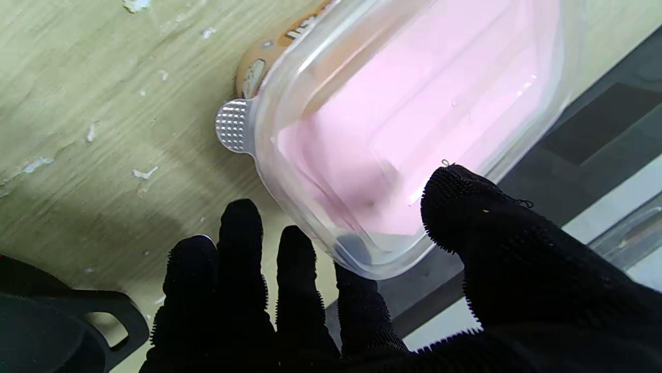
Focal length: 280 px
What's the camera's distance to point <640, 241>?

10.5 inches

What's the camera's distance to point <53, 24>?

4.1 inches

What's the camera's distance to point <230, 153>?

6.9 inches

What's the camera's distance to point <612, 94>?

13.6 inches

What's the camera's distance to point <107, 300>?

6.1 inches

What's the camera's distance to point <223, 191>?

7.5 inches

